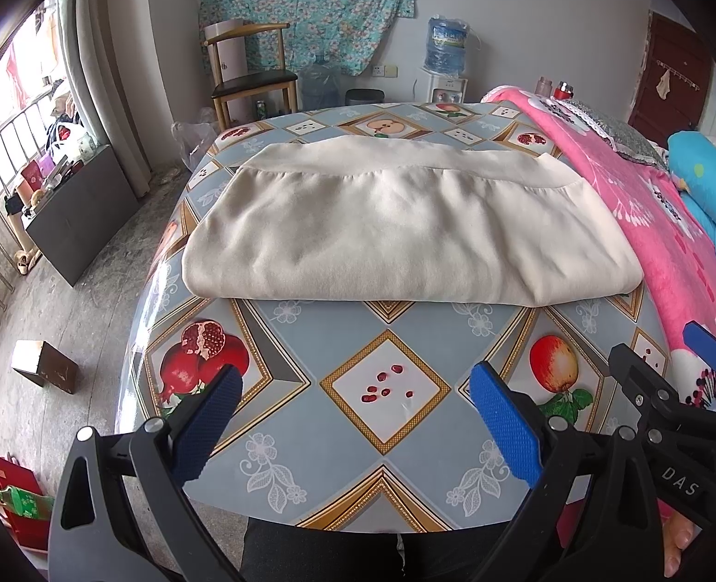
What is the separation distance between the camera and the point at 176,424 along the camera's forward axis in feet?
0.22

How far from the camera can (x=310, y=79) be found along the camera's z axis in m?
1.42

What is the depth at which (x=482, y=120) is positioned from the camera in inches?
20.86

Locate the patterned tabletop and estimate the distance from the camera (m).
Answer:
(387, 409), 0.195 m

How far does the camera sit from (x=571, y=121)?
57.7 cm

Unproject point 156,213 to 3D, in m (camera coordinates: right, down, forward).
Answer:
(-0.995, -0.383, 1.118)

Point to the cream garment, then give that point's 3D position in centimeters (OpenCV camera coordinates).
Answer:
[400, 229], at (4.2, -6.0, 27.1)

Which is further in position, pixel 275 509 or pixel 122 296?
pixel 122 296

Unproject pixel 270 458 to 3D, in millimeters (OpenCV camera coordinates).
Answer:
(-63, 120, 172)

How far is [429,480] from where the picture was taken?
16.4 cm

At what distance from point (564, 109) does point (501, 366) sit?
953 mm

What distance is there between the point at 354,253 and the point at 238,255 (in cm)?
10.8

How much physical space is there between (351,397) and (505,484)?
144 millimetres

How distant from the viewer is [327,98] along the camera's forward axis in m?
1.57

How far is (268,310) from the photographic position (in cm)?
24.8

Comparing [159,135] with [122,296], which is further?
[159,135]

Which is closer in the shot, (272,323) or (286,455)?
(286,455)

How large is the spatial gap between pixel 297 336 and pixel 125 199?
156.2 centimetres

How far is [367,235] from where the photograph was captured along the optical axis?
0.27 metres
